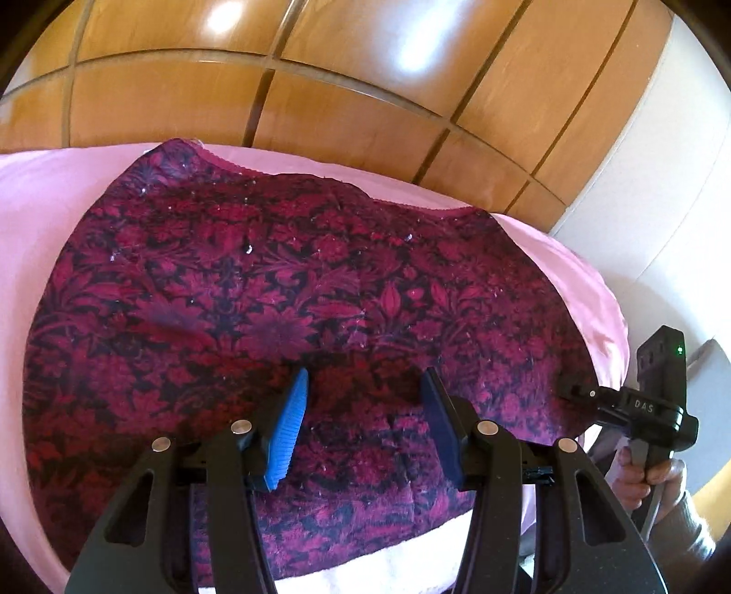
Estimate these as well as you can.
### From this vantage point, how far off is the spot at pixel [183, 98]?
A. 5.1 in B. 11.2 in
B

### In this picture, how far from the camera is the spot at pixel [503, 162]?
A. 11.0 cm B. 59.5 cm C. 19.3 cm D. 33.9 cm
B

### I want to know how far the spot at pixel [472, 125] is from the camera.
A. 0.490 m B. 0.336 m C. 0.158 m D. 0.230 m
A

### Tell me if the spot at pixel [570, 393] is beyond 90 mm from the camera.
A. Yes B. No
A

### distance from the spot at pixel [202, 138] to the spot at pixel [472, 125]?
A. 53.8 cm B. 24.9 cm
A

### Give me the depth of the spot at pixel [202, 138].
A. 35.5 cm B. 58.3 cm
A

